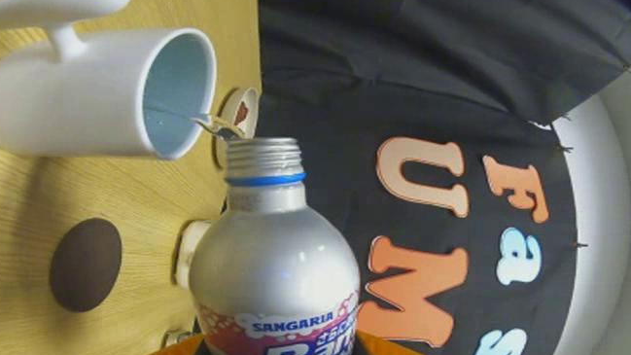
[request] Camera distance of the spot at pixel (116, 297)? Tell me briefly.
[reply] Somewhere near 26.0 cm.
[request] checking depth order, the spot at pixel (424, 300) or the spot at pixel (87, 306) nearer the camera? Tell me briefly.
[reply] The spot at pixel (87, 306) is closer.
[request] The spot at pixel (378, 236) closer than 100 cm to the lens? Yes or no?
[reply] Yes
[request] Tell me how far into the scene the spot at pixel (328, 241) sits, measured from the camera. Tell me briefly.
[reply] The depth is 10.2 cm.
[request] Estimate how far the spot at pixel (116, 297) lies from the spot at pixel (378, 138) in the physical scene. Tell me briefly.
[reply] About 83.3 cm.
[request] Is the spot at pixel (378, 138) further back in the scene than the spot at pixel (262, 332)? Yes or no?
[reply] Yes
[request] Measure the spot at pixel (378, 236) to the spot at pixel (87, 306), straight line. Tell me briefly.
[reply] My estimate is 73.9 cm.
